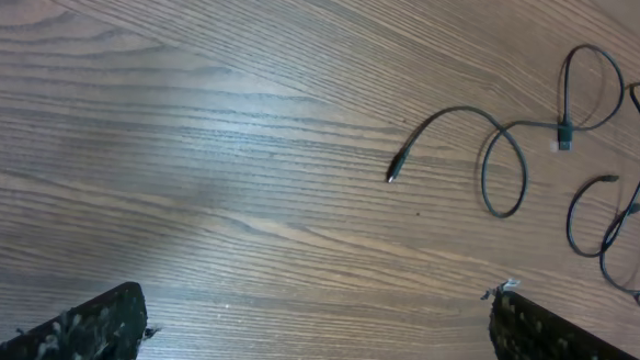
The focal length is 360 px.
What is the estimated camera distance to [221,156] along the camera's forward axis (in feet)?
1.012

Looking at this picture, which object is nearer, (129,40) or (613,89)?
(129,40)

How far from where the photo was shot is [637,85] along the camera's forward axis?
0.542 m

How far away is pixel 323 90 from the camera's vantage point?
34.0 cm

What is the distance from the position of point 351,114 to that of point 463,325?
0.302 meters

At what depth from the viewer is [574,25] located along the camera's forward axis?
47.4 cm

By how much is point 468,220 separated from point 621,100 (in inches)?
13.40

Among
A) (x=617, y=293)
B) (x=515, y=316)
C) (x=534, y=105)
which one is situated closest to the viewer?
(x=515, y=316)

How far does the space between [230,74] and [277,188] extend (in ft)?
0.355

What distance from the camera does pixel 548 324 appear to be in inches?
2.87

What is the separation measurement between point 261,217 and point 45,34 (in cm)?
21.2

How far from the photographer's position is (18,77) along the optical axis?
0.249 m

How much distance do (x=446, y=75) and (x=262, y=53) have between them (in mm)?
209

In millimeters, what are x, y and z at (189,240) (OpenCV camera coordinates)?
(-112, 52, 305)

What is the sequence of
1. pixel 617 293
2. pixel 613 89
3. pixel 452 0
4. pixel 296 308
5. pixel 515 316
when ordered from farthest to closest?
1. pixel 617 293
2. pixel 613 89
3. pixel 452 0
4. pixel 296 308
5. pixel 515 316

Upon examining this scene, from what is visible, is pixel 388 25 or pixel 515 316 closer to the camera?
pixel 515 316

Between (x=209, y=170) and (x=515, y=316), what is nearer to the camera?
(x=515, y=316)

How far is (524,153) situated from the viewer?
45.8cm

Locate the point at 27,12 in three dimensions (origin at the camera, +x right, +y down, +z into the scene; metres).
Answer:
(-0.204, -0.117, 0.248)

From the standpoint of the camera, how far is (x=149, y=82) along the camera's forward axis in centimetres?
28.1

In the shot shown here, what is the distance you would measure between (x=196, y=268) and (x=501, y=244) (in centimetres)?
37.2

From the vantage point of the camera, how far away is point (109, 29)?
26.7 cm

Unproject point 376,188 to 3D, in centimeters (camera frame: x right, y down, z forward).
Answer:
(5.9, 0.9, 37.3)
